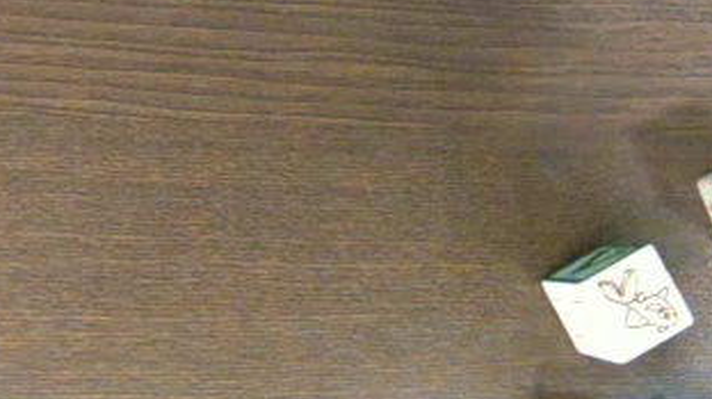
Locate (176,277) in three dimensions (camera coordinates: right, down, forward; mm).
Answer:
(-66, 29, 268)

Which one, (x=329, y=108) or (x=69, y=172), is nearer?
(x=69, y=172)

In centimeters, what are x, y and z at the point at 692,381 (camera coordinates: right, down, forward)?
(12.4, 6.9, 30.3)

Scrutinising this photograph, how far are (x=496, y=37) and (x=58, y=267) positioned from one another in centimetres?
18.9

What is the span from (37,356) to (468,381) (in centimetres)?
15.9

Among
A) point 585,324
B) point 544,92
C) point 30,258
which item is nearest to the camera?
point 30,258

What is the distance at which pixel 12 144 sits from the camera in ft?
0.853

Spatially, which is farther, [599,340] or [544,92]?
[544,92]

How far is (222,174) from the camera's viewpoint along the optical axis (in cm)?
27.5

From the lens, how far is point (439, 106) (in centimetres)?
29.4

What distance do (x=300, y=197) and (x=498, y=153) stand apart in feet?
0.257

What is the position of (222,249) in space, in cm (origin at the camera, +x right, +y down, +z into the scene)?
(-5.0, 1.9, 27.2)

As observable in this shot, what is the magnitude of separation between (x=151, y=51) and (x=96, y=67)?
0.071ft

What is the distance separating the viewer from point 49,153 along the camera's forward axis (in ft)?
0.861

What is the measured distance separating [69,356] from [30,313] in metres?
0.021

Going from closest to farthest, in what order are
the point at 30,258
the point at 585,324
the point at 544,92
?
1. the point at 30,258
2. the point at 585,324
3. the point at 544,92

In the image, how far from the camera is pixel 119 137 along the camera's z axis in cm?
26.8

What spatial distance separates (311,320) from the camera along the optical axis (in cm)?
27.6

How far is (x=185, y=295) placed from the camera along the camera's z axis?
0.880 ft

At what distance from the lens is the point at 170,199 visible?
0.886ft

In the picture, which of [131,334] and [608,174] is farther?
[608,174]

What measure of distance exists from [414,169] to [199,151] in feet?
0.268

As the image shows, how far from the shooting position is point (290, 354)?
0.898ft
